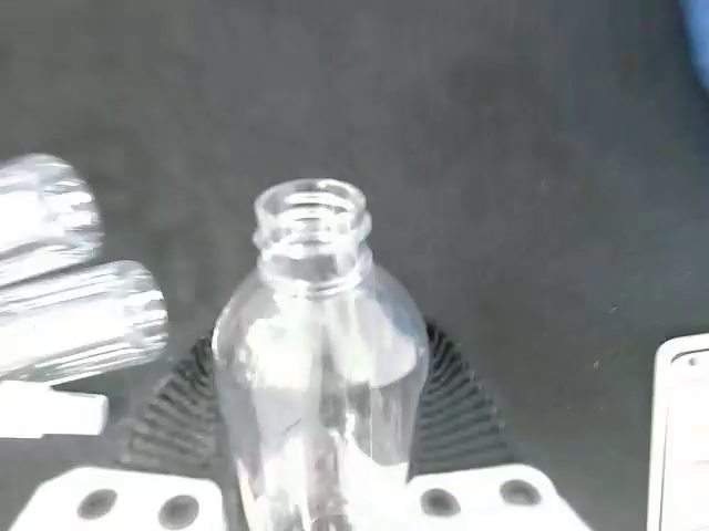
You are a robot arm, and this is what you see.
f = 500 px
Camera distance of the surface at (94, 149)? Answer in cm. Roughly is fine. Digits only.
21

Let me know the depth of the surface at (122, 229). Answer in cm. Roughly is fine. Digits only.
21

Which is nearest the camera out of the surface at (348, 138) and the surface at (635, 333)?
surface at (348, 138)

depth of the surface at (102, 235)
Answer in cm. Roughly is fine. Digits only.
21

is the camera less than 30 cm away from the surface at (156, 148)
Yes.

